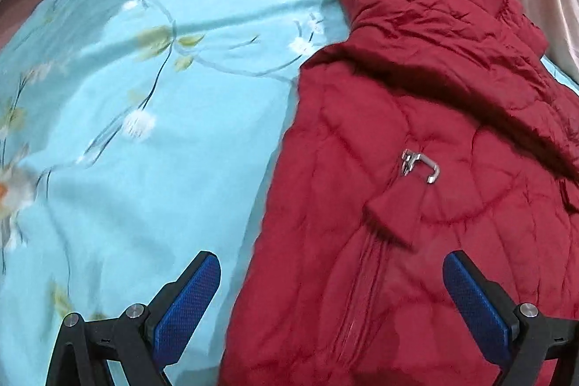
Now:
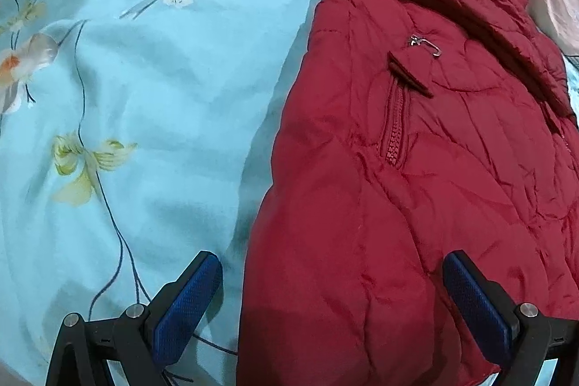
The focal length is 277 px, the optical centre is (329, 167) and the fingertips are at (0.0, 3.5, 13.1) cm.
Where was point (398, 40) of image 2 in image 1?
[383, 170]
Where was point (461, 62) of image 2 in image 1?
[463, 175]
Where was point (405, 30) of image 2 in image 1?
[394, 149]
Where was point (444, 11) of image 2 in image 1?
[449, 100]
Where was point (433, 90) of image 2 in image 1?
[420, 237]
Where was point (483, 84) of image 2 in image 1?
[488, 196]
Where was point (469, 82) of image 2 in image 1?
[470, 203]
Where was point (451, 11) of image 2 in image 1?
[457, 100]
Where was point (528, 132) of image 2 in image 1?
[538, 236]
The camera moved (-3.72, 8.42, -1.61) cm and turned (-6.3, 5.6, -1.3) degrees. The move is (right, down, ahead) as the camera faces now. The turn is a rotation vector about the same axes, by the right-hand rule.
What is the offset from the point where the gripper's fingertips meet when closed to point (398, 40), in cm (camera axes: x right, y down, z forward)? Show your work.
Match in image 1: (383, 170)
Lens distortion: too large to triangulate
Estimated depth ≈ 20.0 cm
Right of the camera ≈ 5.5 cm
Down from the camera ≈ -10.1 cm
Offset = (right, down, depth) − fingertips = (5.5, -10.1, 20.0) − (0.0, 3.5, 13.1) = (5.5, -13.6, 6.9) cm
Between the fingers? no
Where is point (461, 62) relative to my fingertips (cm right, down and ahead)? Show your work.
Match in image 1: (463, 175)
Lens distortion: too large to triangulate
Estimated depth ≈ 22.4 cm
Right of the camera ≈ 12.3 cm
Down from the camera ≈ -9.8 cm
Offset = (right, down, depth) − fingertips = (12.3, -9.8, 22.4) − (0.0, 3.5, 13.1) = (12.3, -13.3, 9.3) cm
Between the fingers? no
